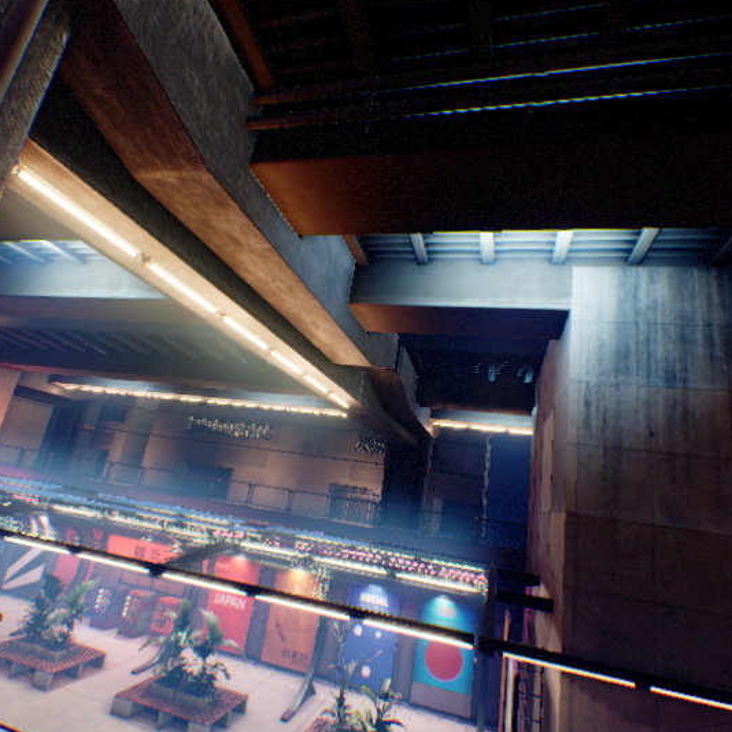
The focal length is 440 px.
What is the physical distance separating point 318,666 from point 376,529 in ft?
22.3

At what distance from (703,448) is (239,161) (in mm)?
10712

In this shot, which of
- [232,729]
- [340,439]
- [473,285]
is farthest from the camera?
[340,439]

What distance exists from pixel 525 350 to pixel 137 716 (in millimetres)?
20146

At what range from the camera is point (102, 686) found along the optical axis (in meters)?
17.5

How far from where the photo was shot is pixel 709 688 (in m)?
6.67

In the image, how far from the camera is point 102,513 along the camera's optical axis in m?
14.4

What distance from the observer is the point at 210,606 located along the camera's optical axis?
22952 mm

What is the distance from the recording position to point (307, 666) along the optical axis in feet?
68.1

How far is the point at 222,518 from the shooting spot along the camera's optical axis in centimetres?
1707

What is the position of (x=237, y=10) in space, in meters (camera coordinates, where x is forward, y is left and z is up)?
(6.54, 1.85, 5.17)

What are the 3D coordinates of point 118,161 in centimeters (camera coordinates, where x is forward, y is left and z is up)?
(685, 375, 312)

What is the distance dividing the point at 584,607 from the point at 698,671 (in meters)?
2.11

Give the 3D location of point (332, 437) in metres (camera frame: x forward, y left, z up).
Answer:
(46.10, 3.48, -7.55)

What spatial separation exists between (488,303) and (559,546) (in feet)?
19.9

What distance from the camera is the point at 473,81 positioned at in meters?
6.58

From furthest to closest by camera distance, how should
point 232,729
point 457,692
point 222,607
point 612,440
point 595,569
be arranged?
point 222,607
point 457,692
point 232,729
point 612,440
point 595,569

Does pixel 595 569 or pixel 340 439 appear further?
pixel 340 439

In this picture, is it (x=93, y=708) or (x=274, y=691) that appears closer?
(x=93, y=708)

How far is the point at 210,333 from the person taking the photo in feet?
76.5

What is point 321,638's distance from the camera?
19710 millimetres

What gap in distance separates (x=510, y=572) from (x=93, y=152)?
14.8 metres

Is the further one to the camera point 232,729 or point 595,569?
point 232,729
